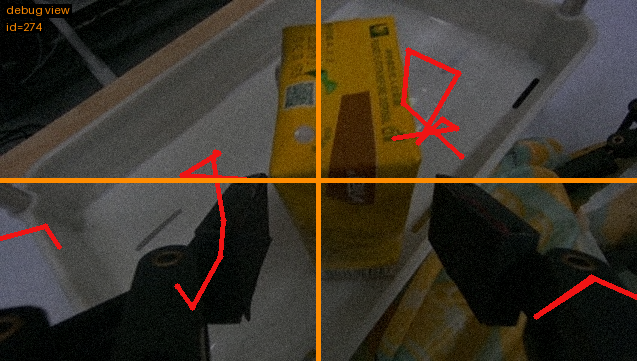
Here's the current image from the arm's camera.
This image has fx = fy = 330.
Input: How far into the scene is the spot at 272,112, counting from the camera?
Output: around 0.305 m
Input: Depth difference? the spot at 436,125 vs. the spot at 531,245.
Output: around 0.201 m
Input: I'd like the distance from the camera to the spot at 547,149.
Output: around 0.209 m
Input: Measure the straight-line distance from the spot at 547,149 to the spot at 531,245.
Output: around 0.176 m
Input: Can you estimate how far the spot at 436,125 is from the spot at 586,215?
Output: around 0.121 m
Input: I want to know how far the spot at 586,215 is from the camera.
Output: around 0.186 m
